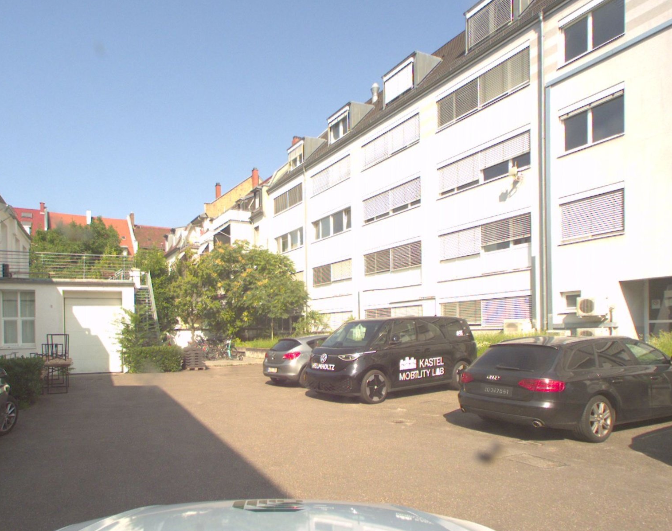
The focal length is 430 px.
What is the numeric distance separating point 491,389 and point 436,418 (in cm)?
148

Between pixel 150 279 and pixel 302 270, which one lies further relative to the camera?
pixel 302 270

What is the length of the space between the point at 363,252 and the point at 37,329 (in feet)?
55.9

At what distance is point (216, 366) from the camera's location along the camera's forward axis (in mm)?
19469

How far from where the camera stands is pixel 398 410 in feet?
27.8

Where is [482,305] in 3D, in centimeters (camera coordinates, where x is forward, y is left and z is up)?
(1920, -594, -173)

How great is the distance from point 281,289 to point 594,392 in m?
24.9

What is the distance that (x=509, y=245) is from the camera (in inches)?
782

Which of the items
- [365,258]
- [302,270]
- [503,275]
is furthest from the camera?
[302,270]

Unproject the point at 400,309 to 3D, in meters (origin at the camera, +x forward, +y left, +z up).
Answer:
(22.89, -3.15, -2.28)

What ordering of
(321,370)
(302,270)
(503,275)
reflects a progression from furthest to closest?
(302,270)
(503,275)
(321,370)

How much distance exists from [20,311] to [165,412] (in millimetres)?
13034

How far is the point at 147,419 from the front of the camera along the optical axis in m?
6.92

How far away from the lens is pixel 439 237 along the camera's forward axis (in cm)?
2137

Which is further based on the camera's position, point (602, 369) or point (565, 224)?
point (565, 224)

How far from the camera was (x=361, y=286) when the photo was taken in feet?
83.1

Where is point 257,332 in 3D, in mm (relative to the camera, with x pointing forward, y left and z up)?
(32511, 6186, -5080)

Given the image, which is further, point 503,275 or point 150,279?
point 150,279

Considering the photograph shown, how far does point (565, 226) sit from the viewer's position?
55.9 ft

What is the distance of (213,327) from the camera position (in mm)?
28214

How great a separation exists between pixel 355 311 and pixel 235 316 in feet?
25.1

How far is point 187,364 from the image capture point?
1746 cm

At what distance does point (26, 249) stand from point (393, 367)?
26.5 metres
